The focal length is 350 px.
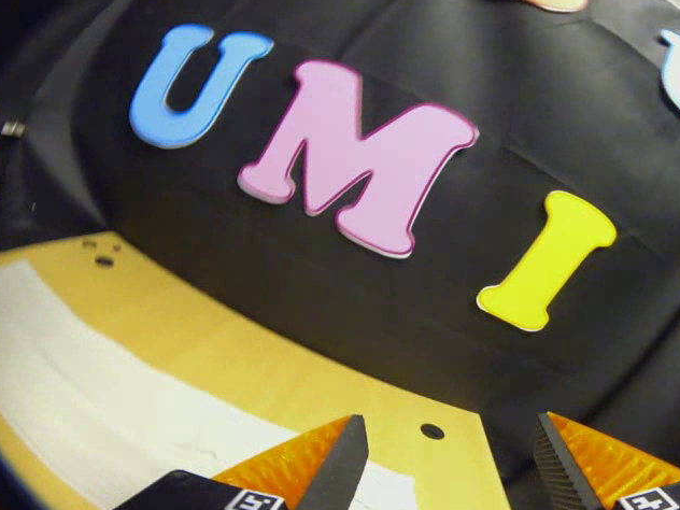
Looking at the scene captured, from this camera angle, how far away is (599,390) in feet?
1.955

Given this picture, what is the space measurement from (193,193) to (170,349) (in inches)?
14.14

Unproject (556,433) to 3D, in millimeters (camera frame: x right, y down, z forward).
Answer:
(76, 78, 95)

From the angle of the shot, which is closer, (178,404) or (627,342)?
(178,404)

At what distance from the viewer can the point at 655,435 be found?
41.8 centimetres

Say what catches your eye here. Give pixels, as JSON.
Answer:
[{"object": "trousers", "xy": [84, 391]}]

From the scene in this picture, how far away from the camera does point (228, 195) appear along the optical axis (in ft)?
2.237

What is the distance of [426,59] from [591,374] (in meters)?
0.863

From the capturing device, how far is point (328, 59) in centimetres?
54.9

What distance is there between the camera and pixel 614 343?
1.895 feet

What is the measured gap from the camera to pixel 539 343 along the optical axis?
626 millimetres

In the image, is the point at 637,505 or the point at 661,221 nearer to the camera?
the point at 637,505

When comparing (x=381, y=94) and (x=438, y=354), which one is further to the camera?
(x=438, y=354)

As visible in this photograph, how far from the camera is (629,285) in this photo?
52.6 cm

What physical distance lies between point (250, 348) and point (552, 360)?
2.209ft

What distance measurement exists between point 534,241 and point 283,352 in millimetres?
585

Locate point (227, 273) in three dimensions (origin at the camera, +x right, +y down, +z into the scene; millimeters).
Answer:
(-258, 44, 752)

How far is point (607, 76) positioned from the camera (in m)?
0.410
